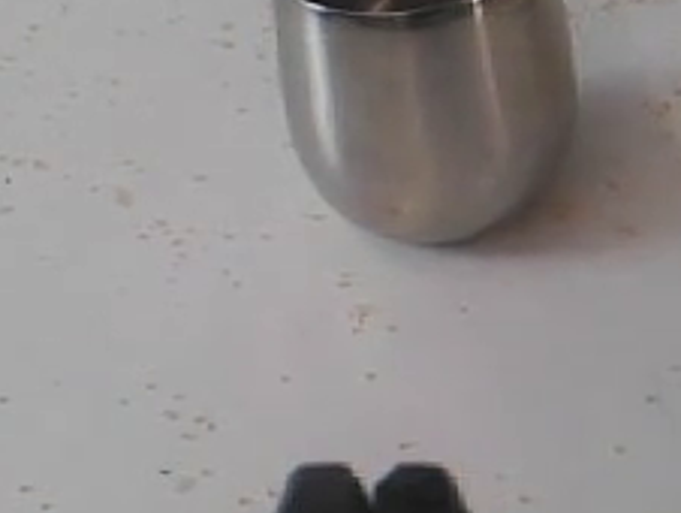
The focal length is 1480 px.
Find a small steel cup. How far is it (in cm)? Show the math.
Pixel: (396, 55)
Edges: (285, 87), (568, 30)
Span in pixels = sqrt((568 - 285)^2 + (87 - 30)^2) = 289 px
Physical span ≈ 6.9 cm
Depth = focal length * physical span / span in pixels = 1480 * 6.9 / 289 = 35.3 cm
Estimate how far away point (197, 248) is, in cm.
38.9
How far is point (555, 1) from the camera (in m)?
0.348
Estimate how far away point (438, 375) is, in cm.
33.9
